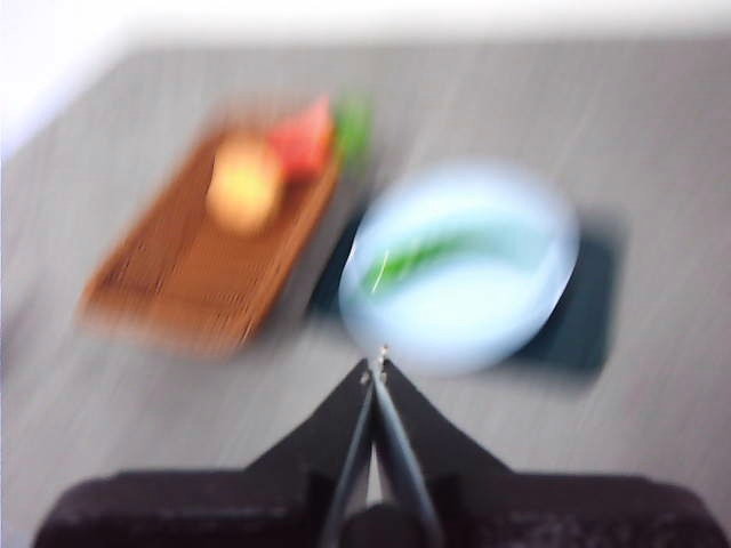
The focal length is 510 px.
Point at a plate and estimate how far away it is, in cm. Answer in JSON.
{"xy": [513, 309], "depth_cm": 43.3}
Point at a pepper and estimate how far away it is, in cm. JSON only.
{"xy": [423, 258], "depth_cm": 48.4}
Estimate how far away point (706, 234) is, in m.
0.453
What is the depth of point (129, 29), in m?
0.949
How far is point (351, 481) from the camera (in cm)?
9.0
